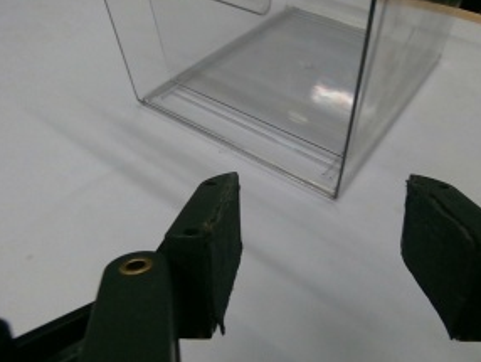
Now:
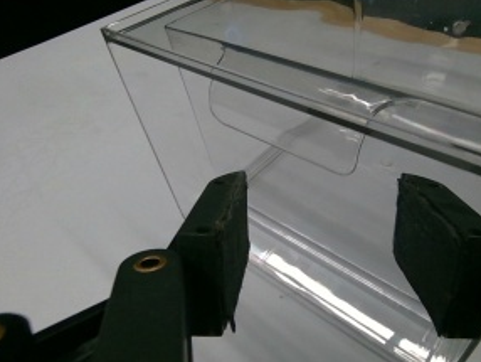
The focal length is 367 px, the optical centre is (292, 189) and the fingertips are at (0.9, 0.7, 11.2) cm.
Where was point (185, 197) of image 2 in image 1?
[142, 81]
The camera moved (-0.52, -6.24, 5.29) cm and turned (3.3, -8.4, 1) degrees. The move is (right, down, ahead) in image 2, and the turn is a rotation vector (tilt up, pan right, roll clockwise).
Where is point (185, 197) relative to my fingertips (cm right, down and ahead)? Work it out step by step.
Same point in image 1: (142, 81)
Lens distortion: small
Without the rotation = (142, 81) rotated by (-3.3, 8.4, -1) degrees = (202, 110)
Disparity in y = 110 − 197 = -87 px
Pixels from centre = 110 − 189 = -79 px
Depth = (focal length × move down − pixels from centre × move ahead) ÷ disparity = (367 × (-6.24) − (-79) × 5.29) ÷ (-87) = (-2290.08 − (-417.91)) ÷ (-87) = -1872.17 ÷ (-87) = 21.5 cm
Right of the camera = (x − centre x) × depth ÷ focal length = (185 − 292) × 21.5 ÷ 367 = -6.3 cm
Down from the camera = (y − centre y) × depth ÷ focal length = (197 − 189) × 21.5 ÷ 367 = 0.5 cm
From the fingertips = (right, down, depth) − fingertips = (-6.3, 0.5, 21.5) − (0.9, 0.7, 11.2) = (-7.2, -0.2, 10.3) cm
Is that point where the fingertips would close? no
